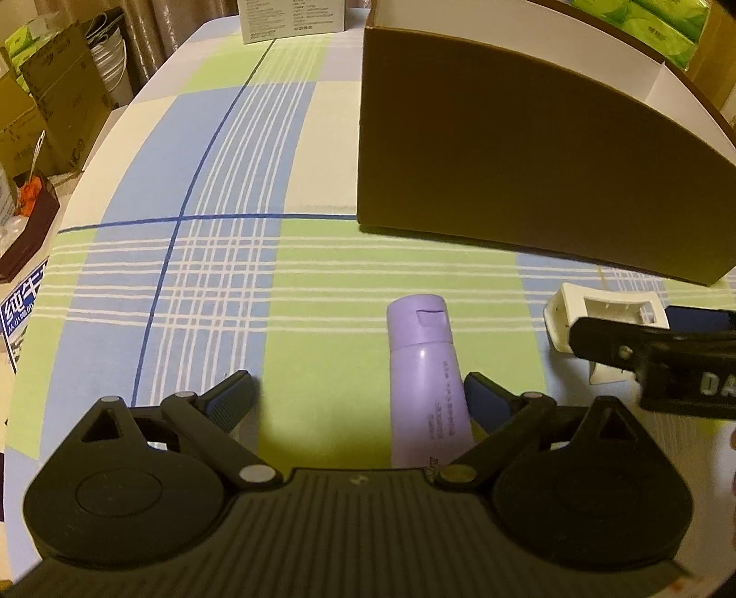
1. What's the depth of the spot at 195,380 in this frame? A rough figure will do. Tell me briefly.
It's roughly 16 centimeters from the lens.
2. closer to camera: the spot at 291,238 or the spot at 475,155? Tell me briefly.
The spot at 475,155 is nearer the lens.
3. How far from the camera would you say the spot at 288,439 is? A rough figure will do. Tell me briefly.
It's 15 centimeters away.
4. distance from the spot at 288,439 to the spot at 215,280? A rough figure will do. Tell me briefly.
approx 10 centimeters
